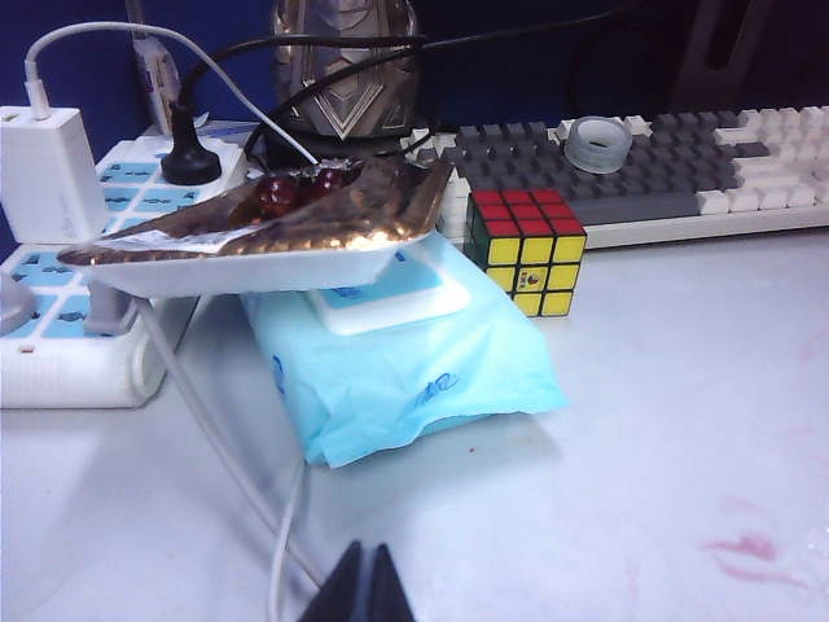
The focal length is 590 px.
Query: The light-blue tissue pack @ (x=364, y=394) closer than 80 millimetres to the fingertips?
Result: nope
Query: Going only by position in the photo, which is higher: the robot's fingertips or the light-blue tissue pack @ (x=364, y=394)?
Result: the light-blue tissue pack @ (x=364, y=394)
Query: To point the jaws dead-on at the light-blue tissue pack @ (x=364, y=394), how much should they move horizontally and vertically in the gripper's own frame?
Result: 17 millimetres left / 66 millimetres down
